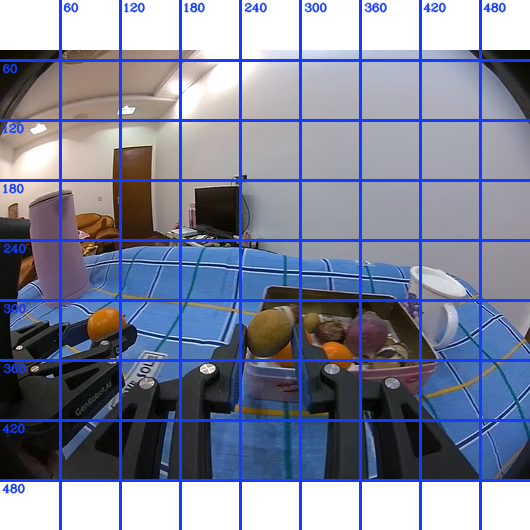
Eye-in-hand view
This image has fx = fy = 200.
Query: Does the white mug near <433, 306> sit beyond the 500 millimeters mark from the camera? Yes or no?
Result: No.
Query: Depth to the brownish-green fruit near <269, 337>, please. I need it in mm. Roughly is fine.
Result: 108
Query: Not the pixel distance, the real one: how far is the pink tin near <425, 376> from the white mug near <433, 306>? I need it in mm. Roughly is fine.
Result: 101
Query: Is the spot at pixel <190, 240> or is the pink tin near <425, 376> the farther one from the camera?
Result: spot at pixel <190, 240>
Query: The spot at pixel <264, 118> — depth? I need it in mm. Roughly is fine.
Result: 1374
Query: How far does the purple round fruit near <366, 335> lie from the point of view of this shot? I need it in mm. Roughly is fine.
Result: 202
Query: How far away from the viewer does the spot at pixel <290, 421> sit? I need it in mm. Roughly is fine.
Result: 148
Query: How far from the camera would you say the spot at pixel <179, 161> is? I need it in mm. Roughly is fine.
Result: 2587
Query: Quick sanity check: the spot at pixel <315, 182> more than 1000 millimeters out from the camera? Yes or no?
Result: Yes.
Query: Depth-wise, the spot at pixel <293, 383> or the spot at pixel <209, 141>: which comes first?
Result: spot at pixel <293, 383>
